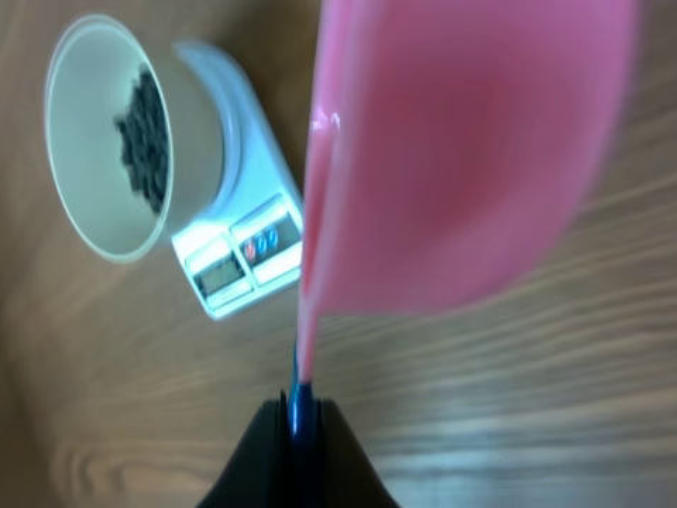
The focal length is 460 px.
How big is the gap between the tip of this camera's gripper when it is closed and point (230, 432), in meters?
0.419

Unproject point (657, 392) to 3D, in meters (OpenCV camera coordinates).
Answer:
(0.165, 0.072, 0.250)

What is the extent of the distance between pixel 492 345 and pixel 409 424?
9.4 centimetres

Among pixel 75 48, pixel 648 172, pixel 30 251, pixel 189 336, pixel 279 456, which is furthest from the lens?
pixel 30 251

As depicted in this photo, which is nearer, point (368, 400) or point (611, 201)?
point (611, 201)

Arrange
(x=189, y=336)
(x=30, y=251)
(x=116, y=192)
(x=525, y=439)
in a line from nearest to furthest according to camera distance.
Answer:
(x=525, y=439)
(x=116, y=192)
(x=189, y=336)
(x=30, y=251)

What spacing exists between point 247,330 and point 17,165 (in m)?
0.489

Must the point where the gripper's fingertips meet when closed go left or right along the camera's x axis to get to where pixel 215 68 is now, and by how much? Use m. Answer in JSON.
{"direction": "left", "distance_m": 0.085}

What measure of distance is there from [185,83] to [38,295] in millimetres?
574

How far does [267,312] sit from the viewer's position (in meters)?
0.400

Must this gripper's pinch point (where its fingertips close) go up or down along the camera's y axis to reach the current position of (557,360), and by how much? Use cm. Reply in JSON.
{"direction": "down", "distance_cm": 2.7}

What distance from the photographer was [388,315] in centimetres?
33.1

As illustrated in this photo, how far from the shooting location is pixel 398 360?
1.098ft

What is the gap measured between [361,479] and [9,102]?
2.510 ft

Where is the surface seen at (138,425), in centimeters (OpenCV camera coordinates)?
(-26.4, 22.7, 58.3)

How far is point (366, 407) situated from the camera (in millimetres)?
361

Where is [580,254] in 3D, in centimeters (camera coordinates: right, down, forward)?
(12.9, 0.0, 25.6)

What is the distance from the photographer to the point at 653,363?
0.814 ft

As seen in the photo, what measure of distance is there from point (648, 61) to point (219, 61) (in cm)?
26.8

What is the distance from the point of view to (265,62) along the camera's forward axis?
34.4 cm

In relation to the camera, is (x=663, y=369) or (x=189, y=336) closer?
(x=663, y=369)

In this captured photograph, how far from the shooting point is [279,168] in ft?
1.093

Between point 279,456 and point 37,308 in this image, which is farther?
point 37,308

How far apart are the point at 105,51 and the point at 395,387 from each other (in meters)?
0.330

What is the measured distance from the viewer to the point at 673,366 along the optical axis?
24.4 centimetres

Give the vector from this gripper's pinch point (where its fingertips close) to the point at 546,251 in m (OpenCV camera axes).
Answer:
(0.123, -0.036, 0.169)

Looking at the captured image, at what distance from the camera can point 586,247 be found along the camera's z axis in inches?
9.97
